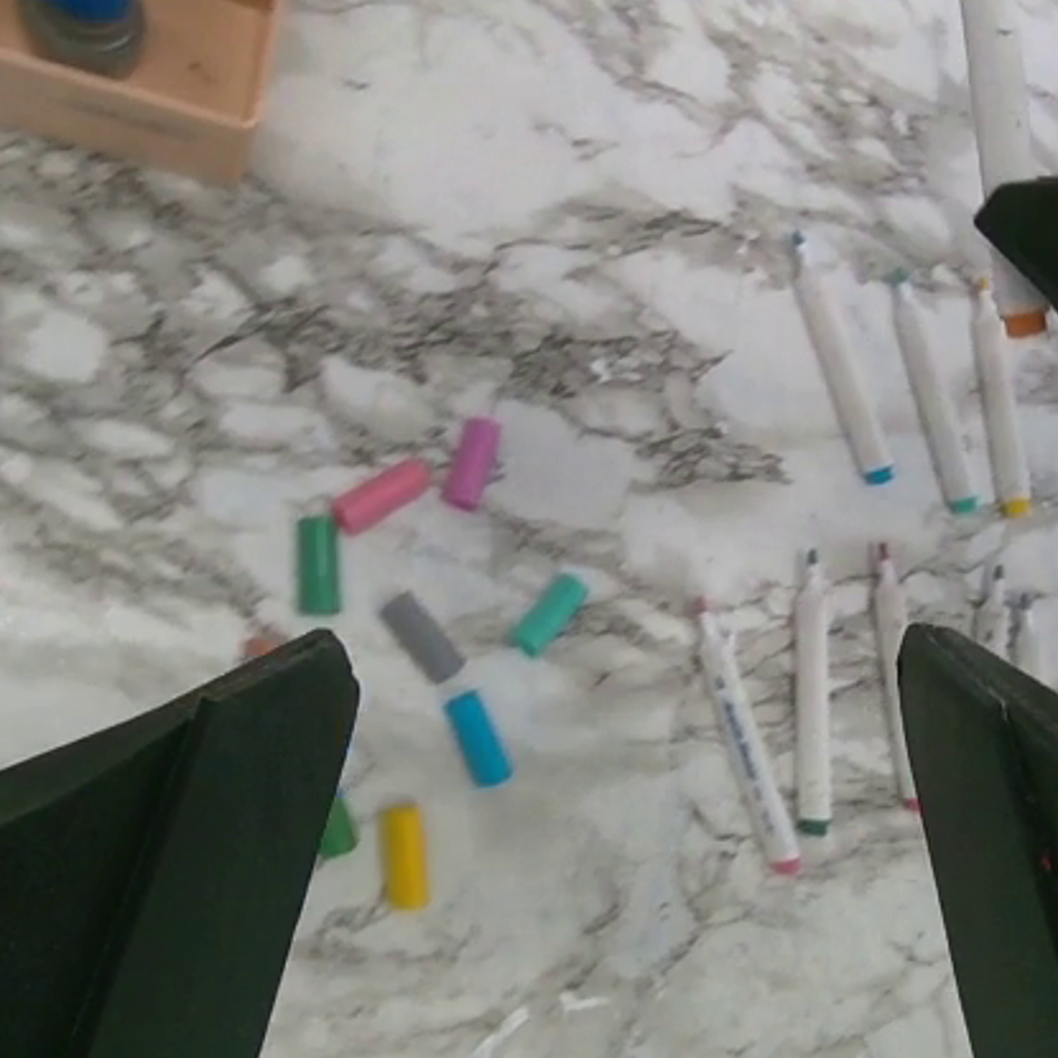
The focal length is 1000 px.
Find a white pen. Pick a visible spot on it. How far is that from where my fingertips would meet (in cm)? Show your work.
Where the fingertips would meet: at (623, 650), depth ≈ 14.9 cm
White pen: at (842, 370), depth ≈ 41.9 cm
Forward = object depth − fingertip depth = 41.9 − 14.9 = 27.0 cm
Right of the fingertips ≈ 7.8 cm
Down from the fingertips ≈ -8.3 cm
Straight-line distance = √(forward² + right² + down²) = √(27.0² + 7.8² + (-8.3)²) = 29.3 cm
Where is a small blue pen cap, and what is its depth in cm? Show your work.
Position in the image: (467, 715)
Edge pixels: (459, 697), (497, 783)
Size in pixels = √((497 − 459)² + (783 − 697)²) = 94 px
Real size ≈ 3.1 cm
Depth = focal length × real size ÷ size in pixels = 1000 × 3.1 ÷ 94 = 33.0 cm
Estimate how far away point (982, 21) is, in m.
0.240
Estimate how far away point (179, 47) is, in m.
0.308
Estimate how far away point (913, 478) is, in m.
0.442
